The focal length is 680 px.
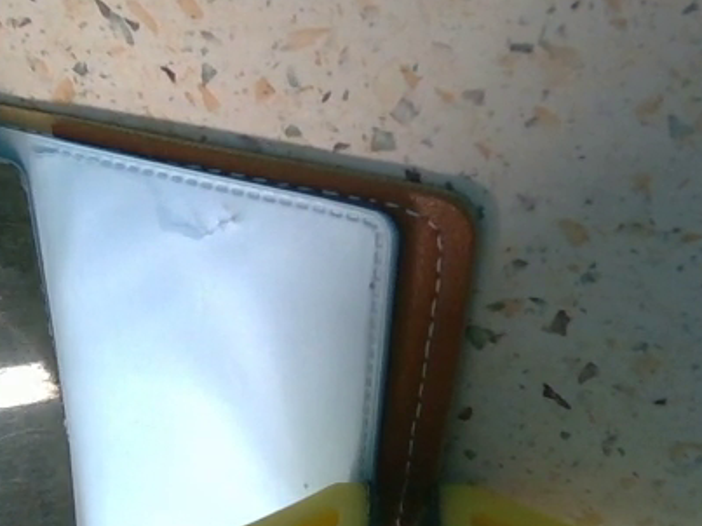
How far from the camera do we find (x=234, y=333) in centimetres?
9.4

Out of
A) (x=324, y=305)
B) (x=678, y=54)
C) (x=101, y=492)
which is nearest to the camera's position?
(x=678, y=54)

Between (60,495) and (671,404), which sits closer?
(671,404)

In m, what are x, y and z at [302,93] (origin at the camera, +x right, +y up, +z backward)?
(-0.006, 0.020, -0.081)

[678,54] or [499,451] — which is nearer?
[678,54]

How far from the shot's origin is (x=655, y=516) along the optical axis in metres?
0.084

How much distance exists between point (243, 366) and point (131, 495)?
36mm

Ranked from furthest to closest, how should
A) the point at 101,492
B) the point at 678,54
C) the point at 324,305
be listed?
the point at 101,492
the point at 324,305
the point at 678,54

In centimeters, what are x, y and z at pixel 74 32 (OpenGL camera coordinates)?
(-3.5, 3.0, -9.0)

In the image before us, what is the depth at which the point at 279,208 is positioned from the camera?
0.277 ft

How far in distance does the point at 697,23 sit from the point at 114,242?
3.01 inches

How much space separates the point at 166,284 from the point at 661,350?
64 mm

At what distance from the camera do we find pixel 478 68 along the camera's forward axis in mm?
72

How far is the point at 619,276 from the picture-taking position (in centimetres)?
7.5

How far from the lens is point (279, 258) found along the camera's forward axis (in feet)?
0.285

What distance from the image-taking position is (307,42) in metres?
0.078

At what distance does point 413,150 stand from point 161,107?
0.111 ft

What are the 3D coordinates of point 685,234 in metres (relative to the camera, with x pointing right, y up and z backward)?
(0.036, 0.003, -0.070)

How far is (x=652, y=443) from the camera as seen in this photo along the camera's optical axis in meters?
0.080

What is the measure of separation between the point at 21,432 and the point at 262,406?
0.139 ft

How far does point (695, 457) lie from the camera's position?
3.11 inches

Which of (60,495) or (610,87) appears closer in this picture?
(610,87)

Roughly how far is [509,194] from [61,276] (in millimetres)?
66
